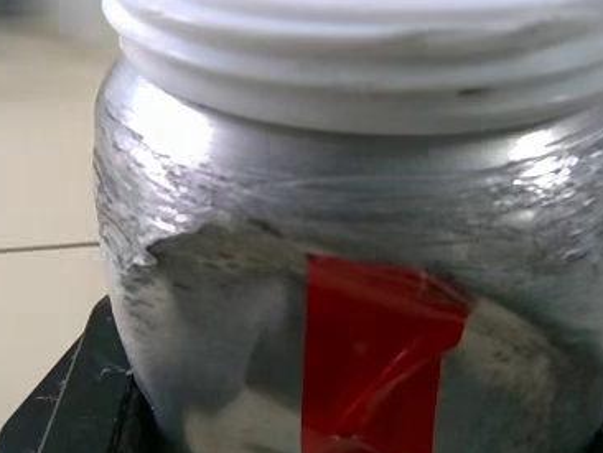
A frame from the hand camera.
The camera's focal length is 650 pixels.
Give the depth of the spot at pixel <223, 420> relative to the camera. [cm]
roughly 5.8 cm
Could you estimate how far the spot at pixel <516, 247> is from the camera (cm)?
roughly 5.4 cm
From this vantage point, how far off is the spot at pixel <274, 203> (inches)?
roughly 2.1 in
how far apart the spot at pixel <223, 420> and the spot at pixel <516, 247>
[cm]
roughly 2.9 cm
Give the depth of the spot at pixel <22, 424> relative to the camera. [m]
roughly 0.060 m
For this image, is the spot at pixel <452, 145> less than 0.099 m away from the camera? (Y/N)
Y
